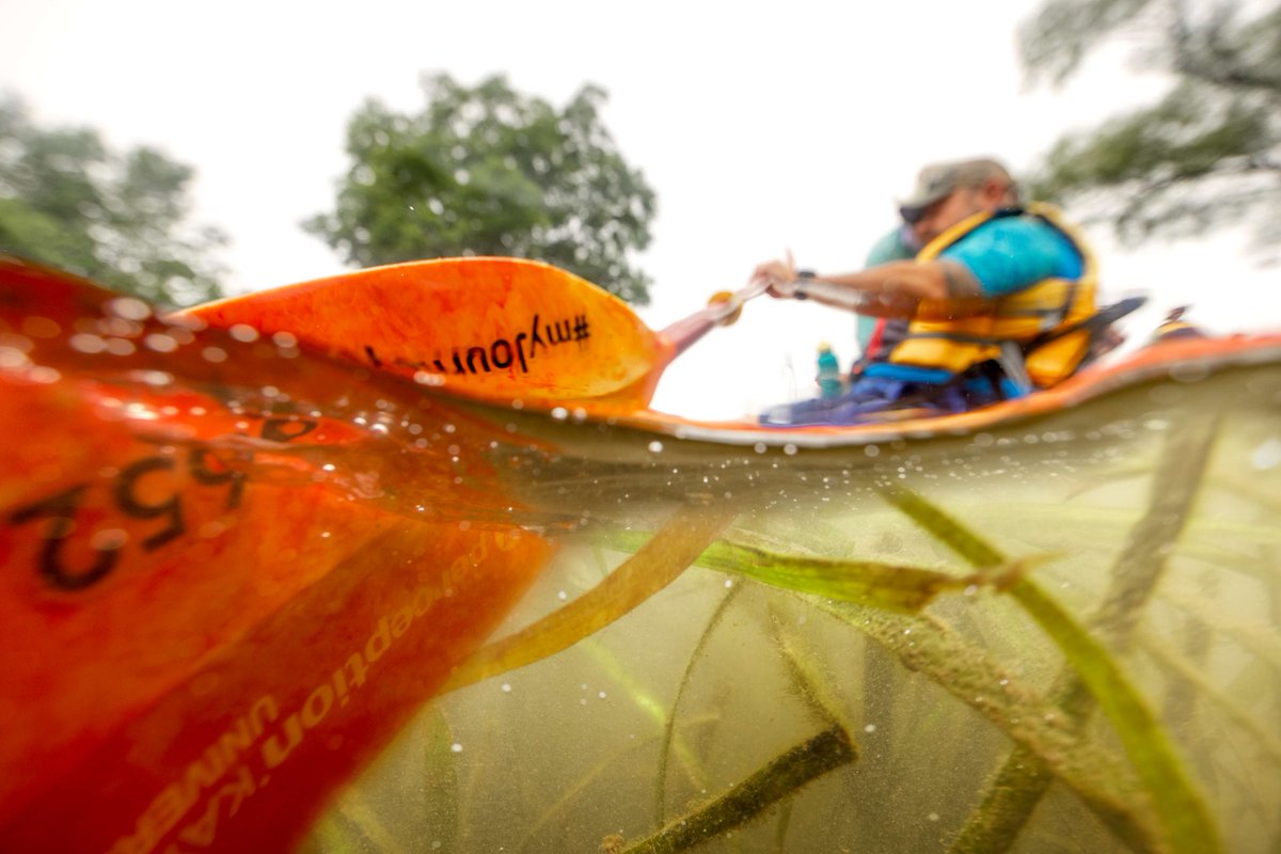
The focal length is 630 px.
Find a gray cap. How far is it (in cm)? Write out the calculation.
Position in the image: (949, 182)
Edges: (898, 204), (999, 161)
Size in pixels = √((999 − 898)² + (204 − 161)²) = 110 px
Actual size ≈ 27.6 cm
Distance from the camera = focal length × actual size / size in pixels = 630 × 27.6 / 110 = 158.1 cm
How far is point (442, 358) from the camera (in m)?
1.090
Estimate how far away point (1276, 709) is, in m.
0.872
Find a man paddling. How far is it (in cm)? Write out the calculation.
Position in the image: (955, 301)
Edges: (761, 416), (1078, 237)
Size in pixels = √((1078 − 761)² + (416 − 237)²) = 364 px
Actual size ≈ 78.9 cm
Distance from the camera = focal length × actual size / size in pixels = 630 × 78.9 / 364 = 136.6 cm
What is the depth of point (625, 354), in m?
1.361
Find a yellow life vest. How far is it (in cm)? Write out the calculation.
Position in the image: (1007, 316)
Edges: (879, 360), (1094, 294)
Size in pixels = √((1094 − 879)² + (360 − 294)²) = 225 px
Actual size ≈ 48.1 cm
Distance from the camera = focal length × actual size / size in pixels = 630 × 48.1 / 225 = 134.7 cm
